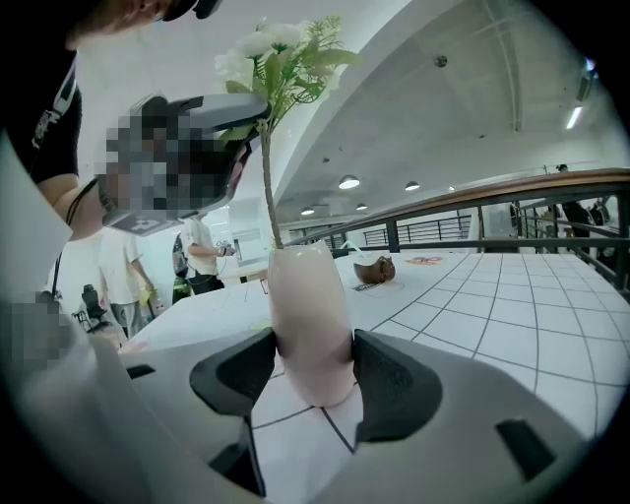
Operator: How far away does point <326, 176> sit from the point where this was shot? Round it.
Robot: Its depth is about 4.3m.
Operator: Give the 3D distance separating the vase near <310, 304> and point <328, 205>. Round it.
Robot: 5.9m
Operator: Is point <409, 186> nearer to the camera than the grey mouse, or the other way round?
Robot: I can't see the grey mouse here.
